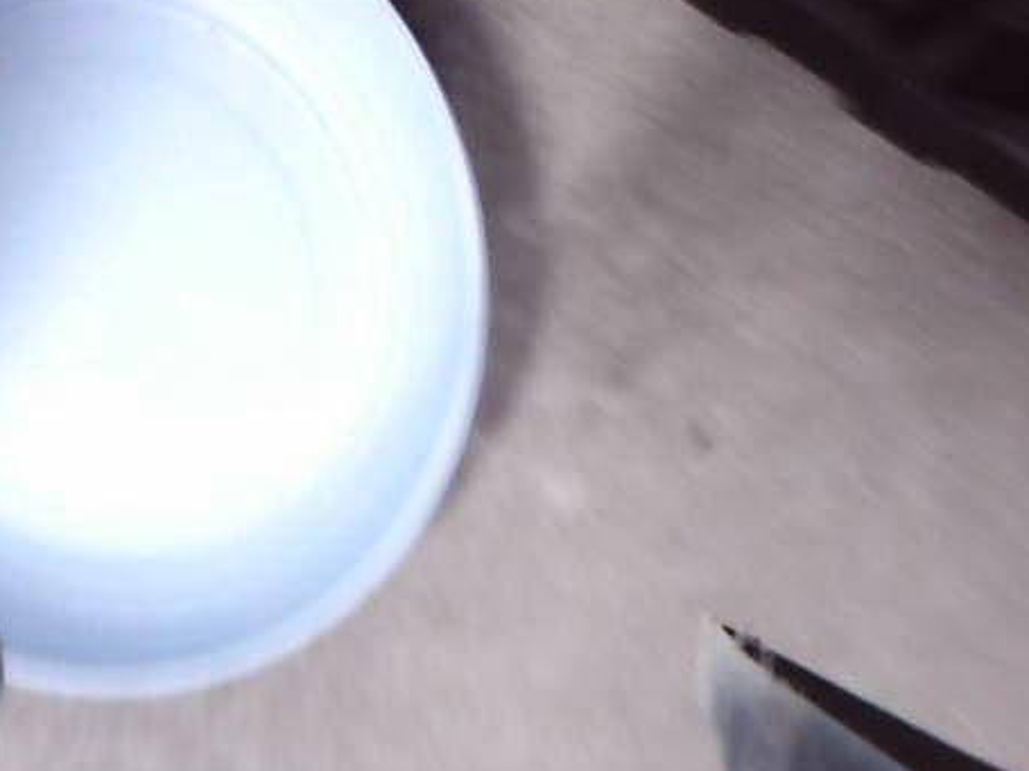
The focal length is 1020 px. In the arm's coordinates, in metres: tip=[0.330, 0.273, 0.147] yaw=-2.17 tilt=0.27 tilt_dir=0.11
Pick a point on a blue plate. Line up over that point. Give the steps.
Blue plate: at (84, 274)
Going straight down, the gripper lands at: (451, 486)
Offset right in the image: about -0.099 m
Offset up in the image: about 0.049 m
Image right, in the arm's axes = (cos(yaw), sin(yaw)) = (cos(-2.17), sin(-2.17)) = (-0.564, -0.826)
Image up, in the arm's axes = (-sin(yaw), cos(yaw)) = (0.826, -0.564)
Move = offset right * image right + offset up * image up = -0.099 * (-0.564, -0.826) + 0.049 * (0.826, -0.564) = (0.096, 0.054) m
Goal = tip + move = (0.330, 0.273) + (0.096, 0.054) = (0.426, 0.327) m
Length of the move = sqrt(0.096^2 + 0.054^2) = 0.110 m
Lined up before the move (within 0.02 m)? 0.110 >= 0.02, so no
